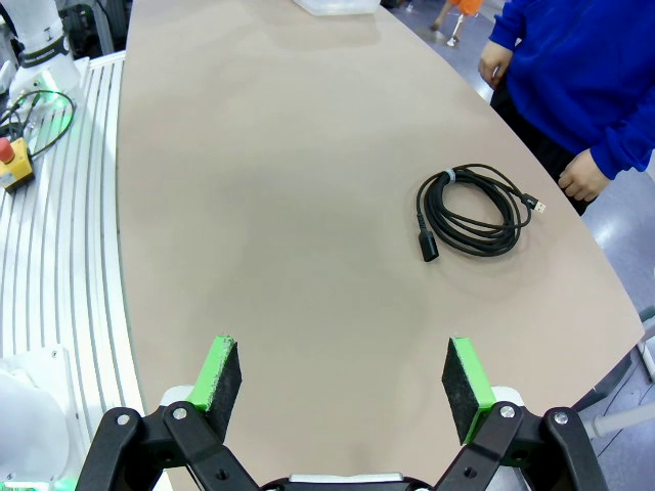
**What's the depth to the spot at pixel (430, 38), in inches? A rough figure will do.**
105 in from the camera.

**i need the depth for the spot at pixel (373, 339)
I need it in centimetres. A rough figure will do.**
Around 34 cm.

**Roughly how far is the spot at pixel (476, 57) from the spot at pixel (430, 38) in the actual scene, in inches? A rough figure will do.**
About 17 in, straight-line.

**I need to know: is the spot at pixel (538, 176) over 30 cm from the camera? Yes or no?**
Yes

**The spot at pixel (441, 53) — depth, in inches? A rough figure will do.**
I'd estimate 100 in.

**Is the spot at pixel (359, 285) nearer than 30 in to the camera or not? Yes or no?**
Yes

